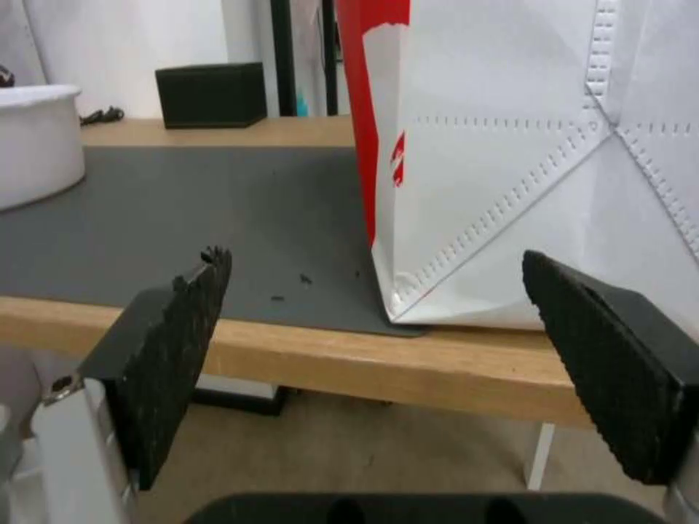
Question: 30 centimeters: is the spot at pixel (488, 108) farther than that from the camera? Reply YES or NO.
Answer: NO

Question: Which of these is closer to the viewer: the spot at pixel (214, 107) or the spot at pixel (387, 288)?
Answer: the spot at pixel (387, 288)

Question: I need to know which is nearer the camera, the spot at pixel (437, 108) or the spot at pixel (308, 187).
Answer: the spot at pixel (437, 108)

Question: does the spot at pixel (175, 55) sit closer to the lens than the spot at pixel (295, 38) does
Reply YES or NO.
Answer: YES

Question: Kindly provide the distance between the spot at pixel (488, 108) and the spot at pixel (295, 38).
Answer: about 115.3 centimeters

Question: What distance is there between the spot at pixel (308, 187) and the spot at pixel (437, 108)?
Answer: about 27.3 centimeters

